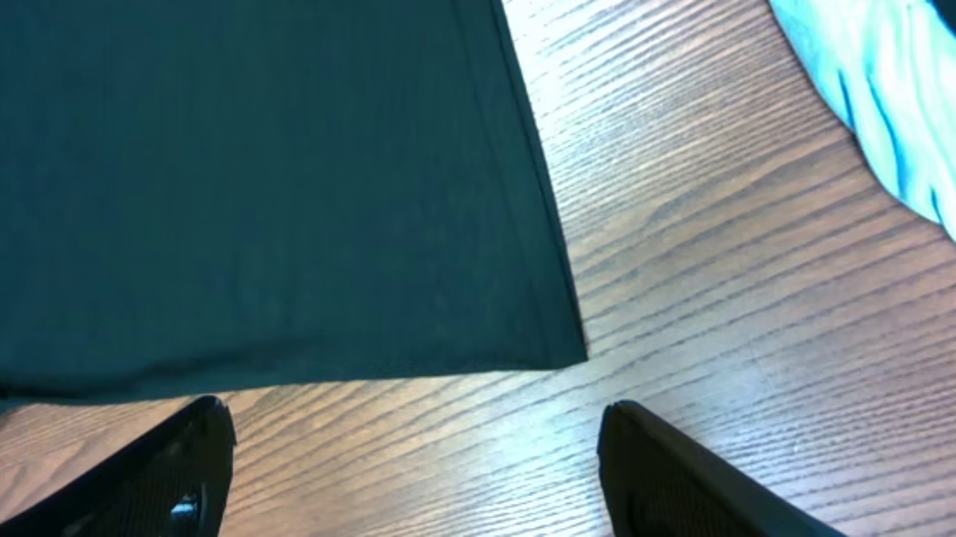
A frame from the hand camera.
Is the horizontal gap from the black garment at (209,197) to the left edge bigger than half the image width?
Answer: no
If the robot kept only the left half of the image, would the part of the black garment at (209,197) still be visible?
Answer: yes
